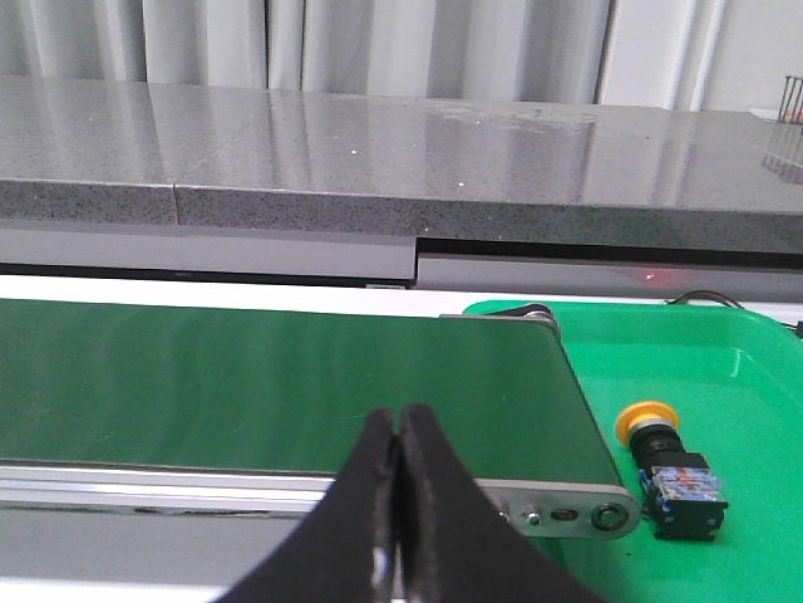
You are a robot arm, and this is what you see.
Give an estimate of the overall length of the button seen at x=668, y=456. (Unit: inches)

about 3.3 in

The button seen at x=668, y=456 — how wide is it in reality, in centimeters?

about 3.8 cm

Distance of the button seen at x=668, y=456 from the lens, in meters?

about 0.346 m

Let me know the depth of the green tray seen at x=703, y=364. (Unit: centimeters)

about 49.9 cm

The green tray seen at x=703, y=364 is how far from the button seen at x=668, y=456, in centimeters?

about 18.2 cm

